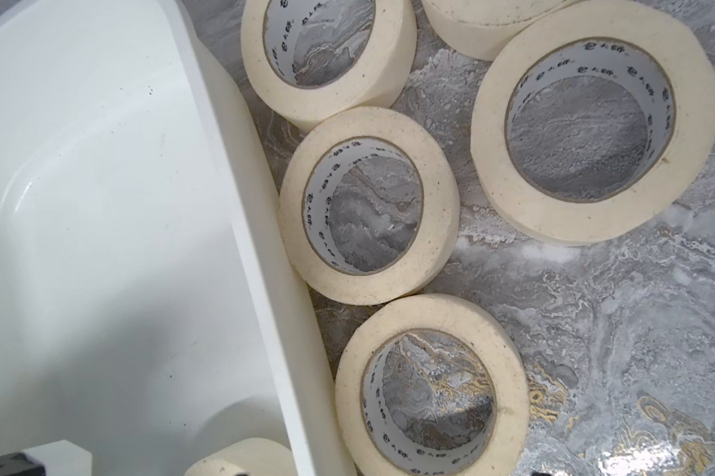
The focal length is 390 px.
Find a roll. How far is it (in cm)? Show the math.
Position in the image: (616, 40)
Opposite edges: (543, 18), (644, 221)
Size in pixels = sqrt((644 - 543)**2 + (221 - 18)**2) = 227 px
True size ~ 11.5 cm
Distance from the camera = focal length * true size / size in pixels = 390 * 11.5 / 227 = 19.8 cm
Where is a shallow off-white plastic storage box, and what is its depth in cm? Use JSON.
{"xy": [93, 306], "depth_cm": 34.2}
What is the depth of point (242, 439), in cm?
29.9
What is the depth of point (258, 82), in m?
0.264
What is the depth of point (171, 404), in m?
0.316
